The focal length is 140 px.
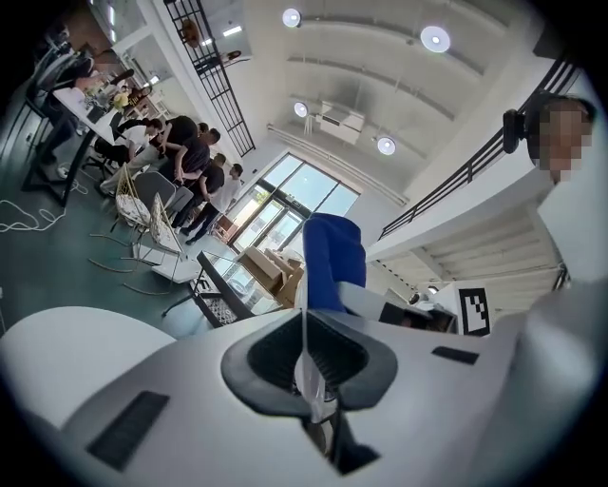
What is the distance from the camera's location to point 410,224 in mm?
2094

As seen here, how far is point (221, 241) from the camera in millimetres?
4483

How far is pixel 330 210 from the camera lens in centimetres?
479.0

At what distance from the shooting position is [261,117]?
4.460m

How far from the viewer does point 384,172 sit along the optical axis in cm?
436.4

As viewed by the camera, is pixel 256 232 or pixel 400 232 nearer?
pixel 400 232

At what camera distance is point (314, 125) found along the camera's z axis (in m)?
4.796

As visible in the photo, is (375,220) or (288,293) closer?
(288,293)

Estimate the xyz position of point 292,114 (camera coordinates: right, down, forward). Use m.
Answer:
(-0.448, -5.540, 5.083)

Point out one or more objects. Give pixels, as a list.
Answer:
- plate [305, 344]

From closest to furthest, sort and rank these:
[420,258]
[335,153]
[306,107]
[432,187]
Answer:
[420,258] → [432,187] → [306,107] → [335,153]

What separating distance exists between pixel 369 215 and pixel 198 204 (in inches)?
179.67

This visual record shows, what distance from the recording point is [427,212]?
1.701m

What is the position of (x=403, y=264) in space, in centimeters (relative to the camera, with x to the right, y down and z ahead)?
(239.5, 56.7, 298.2)

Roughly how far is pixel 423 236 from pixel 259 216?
4636 millimetres

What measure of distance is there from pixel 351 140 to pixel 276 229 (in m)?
3.821

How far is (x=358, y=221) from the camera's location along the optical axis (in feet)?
14.291

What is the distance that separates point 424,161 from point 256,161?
5.967 metres
